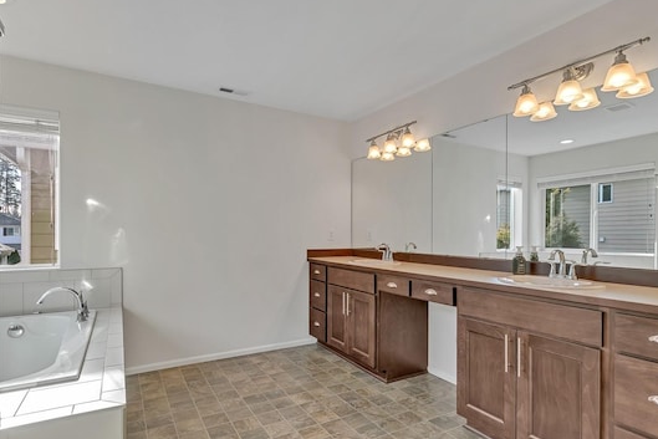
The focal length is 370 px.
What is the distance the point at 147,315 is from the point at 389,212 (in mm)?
2394

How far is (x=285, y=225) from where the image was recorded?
12.5 feet

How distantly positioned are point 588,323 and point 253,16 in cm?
236

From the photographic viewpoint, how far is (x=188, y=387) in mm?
2813

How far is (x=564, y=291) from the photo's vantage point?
66.1 inches

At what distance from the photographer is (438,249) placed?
3.09m

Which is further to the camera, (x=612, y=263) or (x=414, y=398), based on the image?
(x=414, y=398)

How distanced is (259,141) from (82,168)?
1.51m

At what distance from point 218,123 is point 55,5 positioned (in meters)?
1.50

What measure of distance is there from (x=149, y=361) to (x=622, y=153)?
3.71m

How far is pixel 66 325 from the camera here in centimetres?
263

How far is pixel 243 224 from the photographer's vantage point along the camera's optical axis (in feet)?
11.8

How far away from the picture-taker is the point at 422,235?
10.8 feet

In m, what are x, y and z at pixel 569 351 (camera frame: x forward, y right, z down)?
(1.63, 1.10, 0.60)

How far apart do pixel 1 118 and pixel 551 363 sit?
3.90m

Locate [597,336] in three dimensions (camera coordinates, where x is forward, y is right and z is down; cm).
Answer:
(153, 115, 50)

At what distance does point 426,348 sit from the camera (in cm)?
307

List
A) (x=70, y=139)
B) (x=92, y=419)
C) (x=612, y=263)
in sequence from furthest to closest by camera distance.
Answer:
(x=70, y=139), (x=612, y=263), (x=92, y=419)

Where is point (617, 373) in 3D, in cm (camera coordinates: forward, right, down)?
(146, 118, 63)

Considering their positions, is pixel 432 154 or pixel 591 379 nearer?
pixel 591 379

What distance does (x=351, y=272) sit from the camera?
3.20 metres

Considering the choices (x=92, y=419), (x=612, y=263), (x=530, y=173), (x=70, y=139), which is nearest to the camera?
(x=92, y=419)

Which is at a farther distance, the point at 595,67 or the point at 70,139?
the point at 70,139
